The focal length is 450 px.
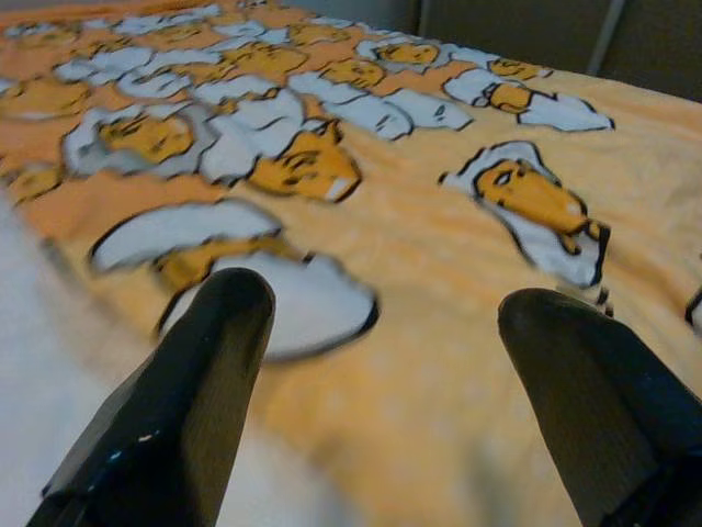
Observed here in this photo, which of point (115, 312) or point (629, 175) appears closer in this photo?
point (115, 312)

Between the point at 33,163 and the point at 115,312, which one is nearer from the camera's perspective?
the point at 115,312

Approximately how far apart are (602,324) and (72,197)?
441 mm

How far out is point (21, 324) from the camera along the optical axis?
30.2 centimetres

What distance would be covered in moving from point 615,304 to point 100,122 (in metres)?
0.563

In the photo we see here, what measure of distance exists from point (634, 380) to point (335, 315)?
203 millimetres

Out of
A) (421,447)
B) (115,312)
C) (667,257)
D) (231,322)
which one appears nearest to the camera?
(231,322)

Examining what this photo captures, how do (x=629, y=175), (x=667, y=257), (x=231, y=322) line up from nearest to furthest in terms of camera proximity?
(x=231, y=322), (x=667, y=257), (x=629, y=175)

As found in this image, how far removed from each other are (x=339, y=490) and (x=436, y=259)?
181mm

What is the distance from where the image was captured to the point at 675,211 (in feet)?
1.376

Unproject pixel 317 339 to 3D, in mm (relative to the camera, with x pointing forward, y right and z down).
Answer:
(245, -21, 40)

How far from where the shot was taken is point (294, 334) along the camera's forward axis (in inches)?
9.79

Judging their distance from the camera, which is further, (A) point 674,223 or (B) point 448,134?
(B) point 448,134

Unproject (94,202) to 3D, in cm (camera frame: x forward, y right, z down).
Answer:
(38.8, -23.0, -5.6)

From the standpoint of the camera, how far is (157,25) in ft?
2.845

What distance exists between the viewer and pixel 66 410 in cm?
25.7

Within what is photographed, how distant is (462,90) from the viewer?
627 millimetres

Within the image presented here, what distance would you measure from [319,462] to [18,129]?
52.7 cm

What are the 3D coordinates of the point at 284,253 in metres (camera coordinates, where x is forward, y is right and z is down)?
(0.334, -0.053, -0.010)

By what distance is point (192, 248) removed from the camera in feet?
1.067

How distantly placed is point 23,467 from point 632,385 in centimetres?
28.7

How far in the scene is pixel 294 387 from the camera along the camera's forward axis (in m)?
0.230

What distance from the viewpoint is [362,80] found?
653 millimetres
